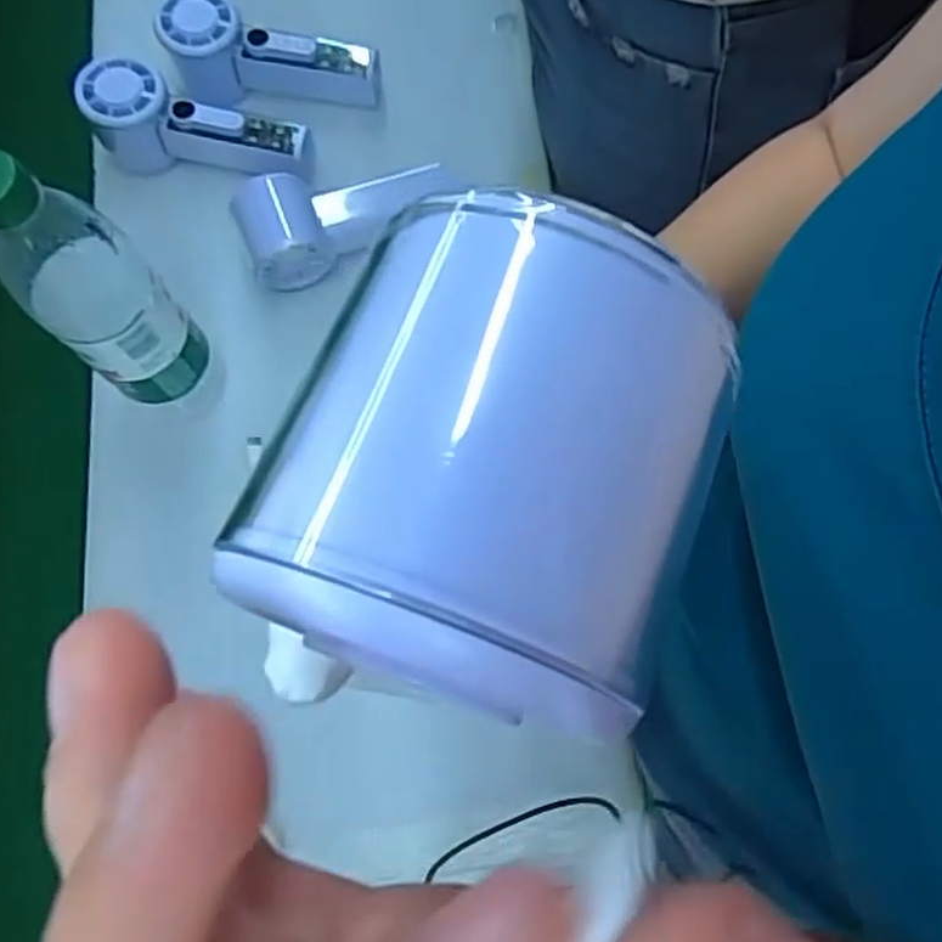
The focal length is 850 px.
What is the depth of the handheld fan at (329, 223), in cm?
59.0
